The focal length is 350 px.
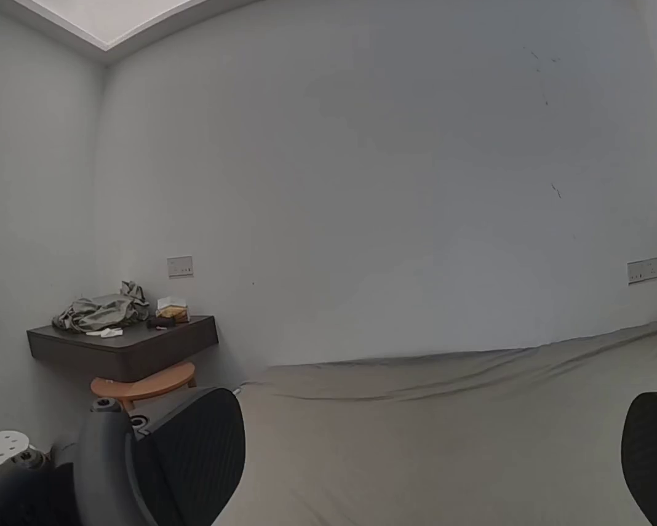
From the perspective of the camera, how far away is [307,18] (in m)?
1.468

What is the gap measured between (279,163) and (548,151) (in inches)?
46.34

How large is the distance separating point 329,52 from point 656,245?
1761 millimetres

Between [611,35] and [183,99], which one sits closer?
[611,35]

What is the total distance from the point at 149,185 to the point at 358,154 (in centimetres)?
120.3

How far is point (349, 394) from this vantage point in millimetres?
1192

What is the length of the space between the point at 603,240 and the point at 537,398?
0.783 m

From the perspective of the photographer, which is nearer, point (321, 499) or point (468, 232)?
point (321, 499)

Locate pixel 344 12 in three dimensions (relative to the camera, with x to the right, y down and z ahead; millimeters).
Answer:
(1, -1190, 1408)

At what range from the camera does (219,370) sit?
1748mm

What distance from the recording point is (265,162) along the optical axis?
156.7 cm

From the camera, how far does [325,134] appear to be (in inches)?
57.79

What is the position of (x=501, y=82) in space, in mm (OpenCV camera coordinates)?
(698, -773, 1216)

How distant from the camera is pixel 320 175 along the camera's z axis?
148.6cm

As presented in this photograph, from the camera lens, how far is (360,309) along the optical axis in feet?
4.838

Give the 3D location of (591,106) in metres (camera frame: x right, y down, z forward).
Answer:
(1.101, -0.683, 1.093)

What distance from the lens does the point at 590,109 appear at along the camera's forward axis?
43.19 inches

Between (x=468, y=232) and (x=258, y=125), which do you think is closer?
(x=468, y=232)

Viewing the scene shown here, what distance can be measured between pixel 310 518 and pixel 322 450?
0.877ft

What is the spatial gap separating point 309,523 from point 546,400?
72.1cm

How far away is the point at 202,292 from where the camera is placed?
1.735 m
